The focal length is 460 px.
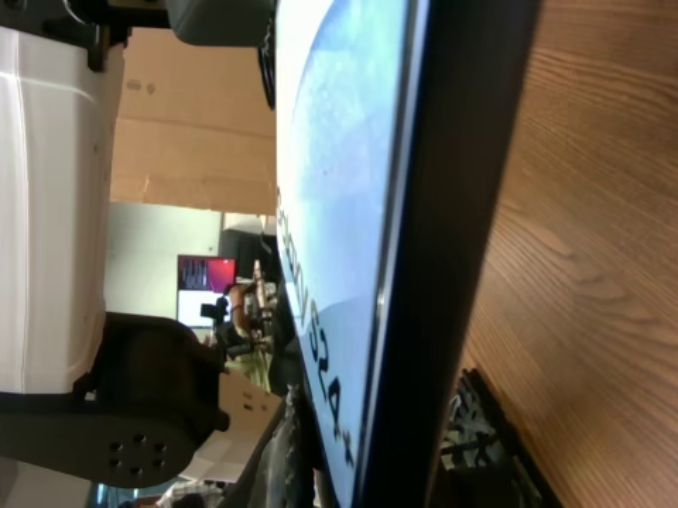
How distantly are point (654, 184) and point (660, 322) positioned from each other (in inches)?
4.24

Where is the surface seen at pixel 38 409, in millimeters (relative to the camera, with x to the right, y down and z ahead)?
(-161, 84, 243)

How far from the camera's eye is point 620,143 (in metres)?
0.390

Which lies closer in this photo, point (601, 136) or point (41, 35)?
point (41, 35)

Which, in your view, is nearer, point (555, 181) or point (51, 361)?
point (51, 361)

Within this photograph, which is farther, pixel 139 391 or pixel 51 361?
pixel 139 391

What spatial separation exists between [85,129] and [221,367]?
0.630 ft

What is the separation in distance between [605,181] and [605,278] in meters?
0.086

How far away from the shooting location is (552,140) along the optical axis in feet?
1.543

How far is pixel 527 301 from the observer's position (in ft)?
1.606

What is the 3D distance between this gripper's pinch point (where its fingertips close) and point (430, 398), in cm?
5.4

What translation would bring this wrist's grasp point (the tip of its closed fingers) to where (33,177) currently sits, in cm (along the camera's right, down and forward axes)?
(-13.4, -6.8, 10.4)

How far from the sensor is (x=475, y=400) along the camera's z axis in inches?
21.02

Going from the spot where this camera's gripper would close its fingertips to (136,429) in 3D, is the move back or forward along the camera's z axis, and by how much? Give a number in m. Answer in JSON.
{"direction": "forward", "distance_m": 0.166}

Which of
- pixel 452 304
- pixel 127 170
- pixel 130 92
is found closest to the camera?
pixel 452 304

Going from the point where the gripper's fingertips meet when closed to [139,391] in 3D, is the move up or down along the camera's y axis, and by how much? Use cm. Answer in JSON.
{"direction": "down", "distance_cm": 4.7}

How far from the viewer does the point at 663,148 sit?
352 mm

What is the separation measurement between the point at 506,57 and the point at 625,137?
429mm

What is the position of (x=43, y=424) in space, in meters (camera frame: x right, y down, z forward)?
(-0.160, 0.092, 0.245)

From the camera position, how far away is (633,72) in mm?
381

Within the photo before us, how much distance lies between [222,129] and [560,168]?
0.540 metres

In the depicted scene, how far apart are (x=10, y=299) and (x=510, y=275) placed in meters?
0.465

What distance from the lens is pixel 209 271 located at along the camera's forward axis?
358.8cm

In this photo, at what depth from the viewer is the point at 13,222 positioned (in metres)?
0.205

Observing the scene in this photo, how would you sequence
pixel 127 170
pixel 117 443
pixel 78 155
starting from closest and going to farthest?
pixel 78 155
pixel 117 443
pixel 127 170

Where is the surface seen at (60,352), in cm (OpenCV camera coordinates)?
(-14.8, 5.2, 24.1)

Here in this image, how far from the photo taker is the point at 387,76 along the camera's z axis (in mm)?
39
